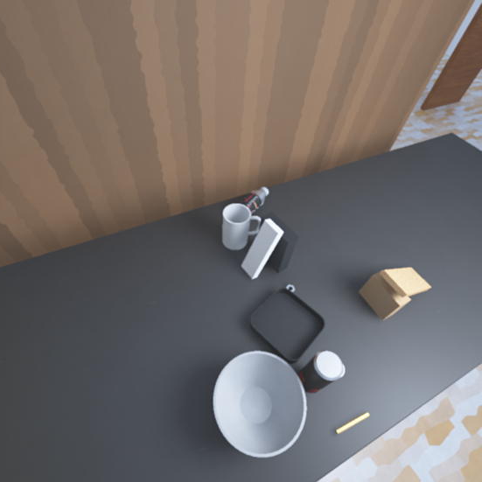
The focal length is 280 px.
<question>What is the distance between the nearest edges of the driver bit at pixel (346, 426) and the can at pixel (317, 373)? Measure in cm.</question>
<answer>7.1 cm</answer>
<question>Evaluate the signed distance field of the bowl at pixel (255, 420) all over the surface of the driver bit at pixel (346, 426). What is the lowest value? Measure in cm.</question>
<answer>9.7 cm</answer>
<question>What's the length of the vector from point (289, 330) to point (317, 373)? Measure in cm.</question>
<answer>17.7 cm</answer>
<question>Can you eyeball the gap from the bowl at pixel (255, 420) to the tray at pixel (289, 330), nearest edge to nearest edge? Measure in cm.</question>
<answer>4.1 cm</answer>
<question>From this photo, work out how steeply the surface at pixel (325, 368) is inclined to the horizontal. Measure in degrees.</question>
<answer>1°</answer>
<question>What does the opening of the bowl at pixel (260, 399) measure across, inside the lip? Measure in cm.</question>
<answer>16.4 cm</answer>
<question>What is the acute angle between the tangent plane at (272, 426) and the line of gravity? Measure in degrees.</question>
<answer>42°</answer>
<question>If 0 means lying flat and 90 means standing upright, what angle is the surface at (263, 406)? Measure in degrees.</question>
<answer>0°</answer>
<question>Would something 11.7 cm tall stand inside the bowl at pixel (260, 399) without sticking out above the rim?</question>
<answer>no</answer>
